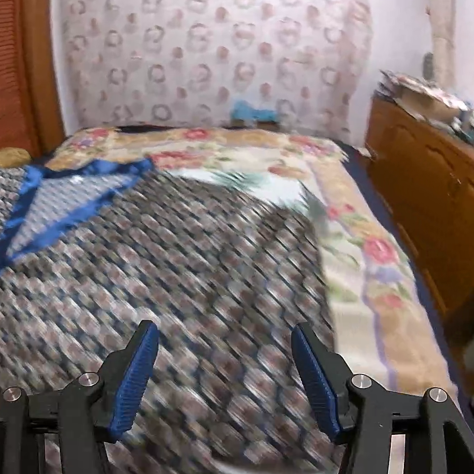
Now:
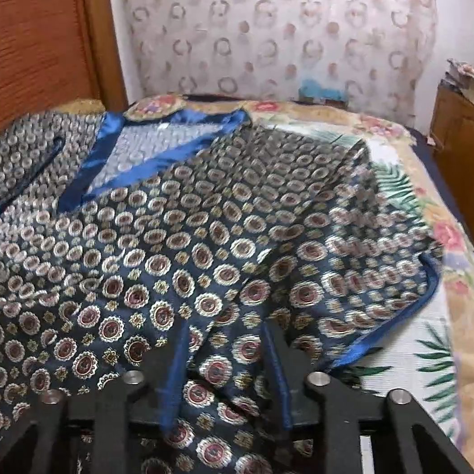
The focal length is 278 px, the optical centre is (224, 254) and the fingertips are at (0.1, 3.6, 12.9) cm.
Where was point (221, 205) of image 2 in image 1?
[111, 273]
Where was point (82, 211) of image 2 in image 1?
[1, 277]
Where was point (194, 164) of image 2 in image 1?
[96, 226]
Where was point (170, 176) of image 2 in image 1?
[75, 240]
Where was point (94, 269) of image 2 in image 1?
[14, 336]
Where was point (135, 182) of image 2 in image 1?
[44, 247]
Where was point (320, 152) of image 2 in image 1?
[217, 200]
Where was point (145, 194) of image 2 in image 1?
[52, 261]
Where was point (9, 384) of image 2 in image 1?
out of view
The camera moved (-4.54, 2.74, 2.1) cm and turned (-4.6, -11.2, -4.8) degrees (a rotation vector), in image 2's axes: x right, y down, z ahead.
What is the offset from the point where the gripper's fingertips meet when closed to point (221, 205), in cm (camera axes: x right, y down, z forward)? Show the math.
Same point in image 1: (111, 273)
Lens distortion: too large to triangulate
Depth ≈ 19.7 cm
Right of the camera = (x - centre x) × depth / focal length = (221 - 224) × 19.7 / 278 = -0.2 cm
Down from the camera = (y - centre y) × depth / focal length = (205 - 254) × 19.7 / 278 = -3.5 cm
Offset = (right, down, depth) - fingertips = (-0.2, -3.5, 19.7) - (0.1, 3.6, 12.9) = (-0.3, -7.1, 6.8) cm
If I closed now, would that point be between the fingertips? no
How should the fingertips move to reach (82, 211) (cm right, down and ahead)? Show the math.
Same point in image 1: (1, 277)
Lens distortion: too large to triangulate
Depth ≈ 22.5 cm
Right of the camera ≈ -12.8 cm
Down from the camera ≈ -3.8 cm
Offset = (right, down, depth) - fingertips = (-12.8, -3.8, 22.5) - (0.1, 3.6, 12.9) = (-12.9, -7.4, 9.6) cm
If I closed now, would that point be between the fingertips? no
